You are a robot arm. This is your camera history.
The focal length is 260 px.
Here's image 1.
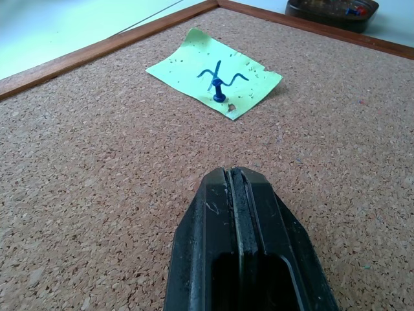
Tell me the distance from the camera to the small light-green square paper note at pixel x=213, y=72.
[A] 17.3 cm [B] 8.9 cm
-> A
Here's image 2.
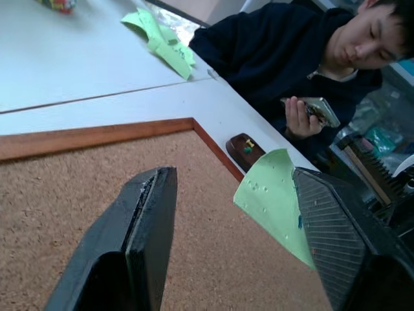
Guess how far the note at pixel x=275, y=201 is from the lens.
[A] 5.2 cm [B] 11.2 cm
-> B
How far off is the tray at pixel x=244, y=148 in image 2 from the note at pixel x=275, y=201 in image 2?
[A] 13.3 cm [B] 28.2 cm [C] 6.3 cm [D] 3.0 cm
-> B
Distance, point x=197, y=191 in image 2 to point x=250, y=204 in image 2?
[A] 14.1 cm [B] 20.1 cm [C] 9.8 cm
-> A
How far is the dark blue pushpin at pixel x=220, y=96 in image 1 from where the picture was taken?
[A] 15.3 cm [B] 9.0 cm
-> A
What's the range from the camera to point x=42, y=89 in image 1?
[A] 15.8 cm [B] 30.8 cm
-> A
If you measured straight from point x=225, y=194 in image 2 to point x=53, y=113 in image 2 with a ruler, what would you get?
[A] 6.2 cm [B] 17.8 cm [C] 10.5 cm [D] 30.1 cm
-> B
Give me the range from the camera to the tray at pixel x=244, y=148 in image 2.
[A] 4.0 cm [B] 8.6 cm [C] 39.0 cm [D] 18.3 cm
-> C
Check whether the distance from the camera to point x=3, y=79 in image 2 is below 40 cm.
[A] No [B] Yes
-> B
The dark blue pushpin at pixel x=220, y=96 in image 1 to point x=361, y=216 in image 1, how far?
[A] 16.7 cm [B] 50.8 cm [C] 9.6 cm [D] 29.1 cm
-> C
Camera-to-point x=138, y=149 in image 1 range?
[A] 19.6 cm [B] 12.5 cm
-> B
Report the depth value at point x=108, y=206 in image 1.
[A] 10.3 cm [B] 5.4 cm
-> A
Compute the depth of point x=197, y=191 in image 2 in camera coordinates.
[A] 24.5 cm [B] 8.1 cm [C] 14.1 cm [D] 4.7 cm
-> A
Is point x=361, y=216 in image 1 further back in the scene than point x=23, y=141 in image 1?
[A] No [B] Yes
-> A
